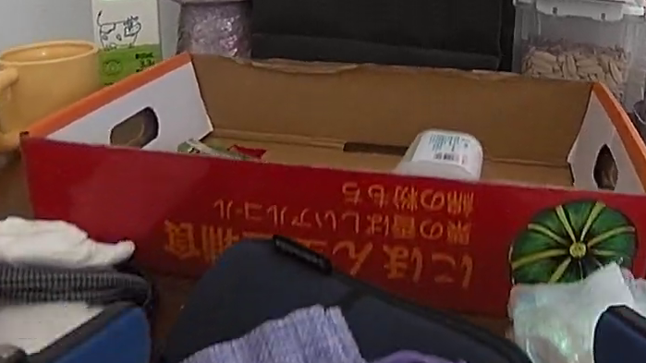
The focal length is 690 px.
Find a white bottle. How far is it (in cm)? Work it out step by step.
Position in the image: (443, 153)
Edge pixels: (405, 151), (483, 158)
Size in the image = √((483 - 405)² + (158 - 151)²) = 78 px
Physical size ≈ 4.2 cm
Distance = focal length × physical size / size in the image = 690 × 4.2 / 78 = 37.2 cm
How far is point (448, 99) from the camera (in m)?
0.53
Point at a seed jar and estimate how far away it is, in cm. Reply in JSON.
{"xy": [572, 27], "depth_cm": 59.3}
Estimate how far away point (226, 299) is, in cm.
25.7
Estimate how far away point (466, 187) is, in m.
0.30
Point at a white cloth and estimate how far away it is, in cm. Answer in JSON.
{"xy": [22, 239], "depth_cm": 25.3}
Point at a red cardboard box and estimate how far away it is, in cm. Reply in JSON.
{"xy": [336, 230], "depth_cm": 32.1}
